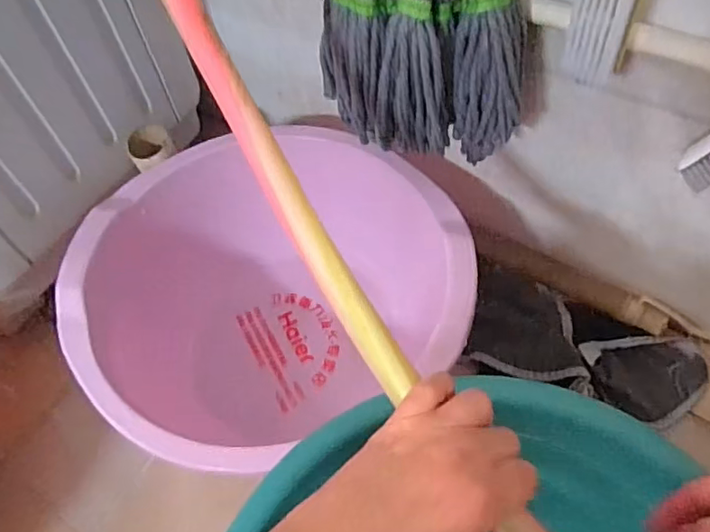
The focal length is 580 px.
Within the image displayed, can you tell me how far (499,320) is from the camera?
703 mm

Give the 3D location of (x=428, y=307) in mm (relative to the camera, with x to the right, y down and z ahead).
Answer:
(78, 44, 611)

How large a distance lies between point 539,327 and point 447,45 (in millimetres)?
376

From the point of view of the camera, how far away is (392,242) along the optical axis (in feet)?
2.10

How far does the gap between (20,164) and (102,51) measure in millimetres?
146

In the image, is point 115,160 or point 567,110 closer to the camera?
point 567,110

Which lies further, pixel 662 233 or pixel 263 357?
pixel 263 357

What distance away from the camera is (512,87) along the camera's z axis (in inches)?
17.69

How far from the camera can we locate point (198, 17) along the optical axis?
1.135 feet

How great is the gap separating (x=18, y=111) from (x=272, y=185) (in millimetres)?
370

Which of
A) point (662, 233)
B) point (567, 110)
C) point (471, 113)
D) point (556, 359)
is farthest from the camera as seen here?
point (556, 359)

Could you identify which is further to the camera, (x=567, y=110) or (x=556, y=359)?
(x=556, y=359)

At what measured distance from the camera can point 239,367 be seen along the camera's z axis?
2.338 feet

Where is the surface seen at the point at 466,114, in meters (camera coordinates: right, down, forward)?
(0.093, -0.127, 0.483)

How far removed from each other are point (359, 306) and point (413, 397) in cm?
5.8

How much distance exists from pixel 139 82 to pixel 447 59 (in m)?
0.40

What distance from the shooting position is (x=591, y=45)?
388 millimetres

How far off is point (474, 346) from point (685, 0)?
0.41m

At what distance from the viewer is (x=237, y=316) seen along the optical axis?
0.72 meters

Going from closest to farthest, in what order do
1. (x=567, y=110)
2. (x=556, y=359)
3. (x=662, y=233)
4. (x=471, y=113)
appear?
(x=471, y=113)
(x=567, y=110)
(x=662, y=233)
(x=556, y=359)

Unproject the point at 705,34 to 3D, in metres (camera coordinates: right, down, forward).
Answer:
(0.259, -0.171, 0.424)

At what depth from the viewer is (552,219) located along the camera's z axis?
66.2cm

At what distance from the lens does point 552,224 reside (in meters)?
0.67
